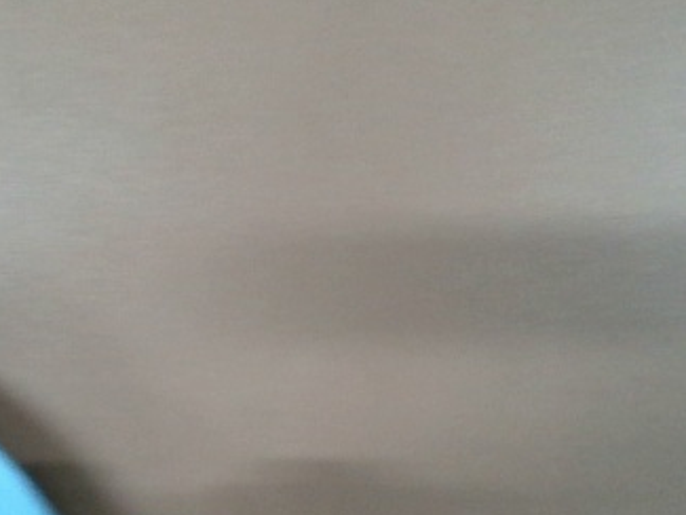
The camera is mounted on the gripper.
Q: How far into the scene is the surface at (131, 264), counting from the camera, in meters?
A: 0.219 meters
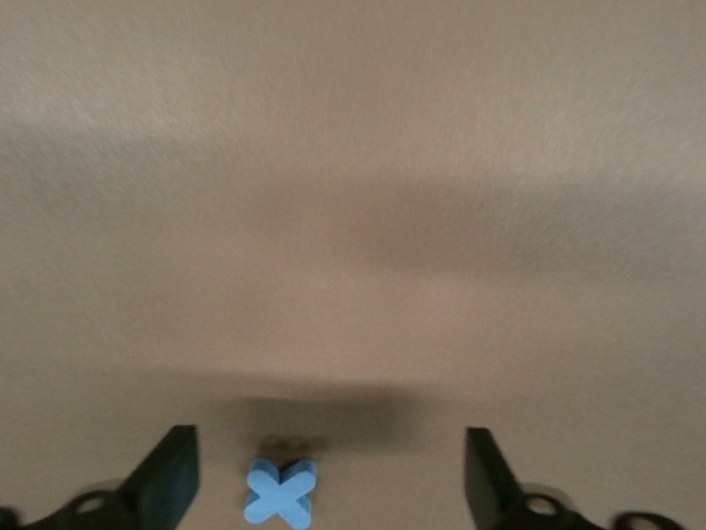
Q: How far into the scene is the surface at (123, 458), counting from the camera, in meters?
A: 0.176 meters
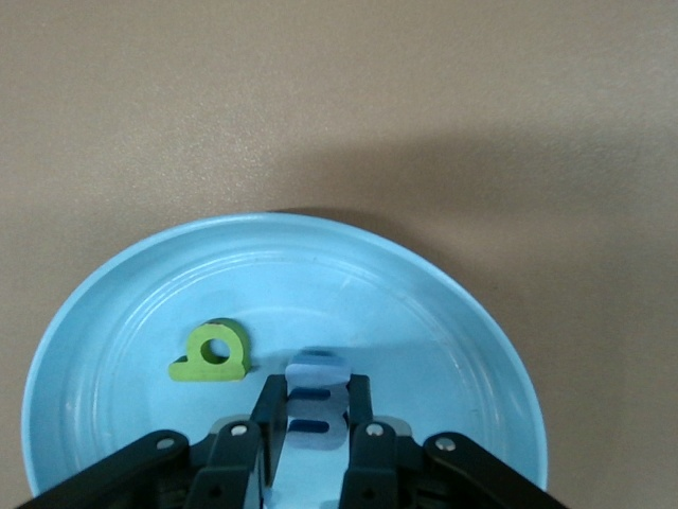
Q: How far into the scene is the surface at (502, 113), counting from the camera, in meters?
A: 0.149 meters
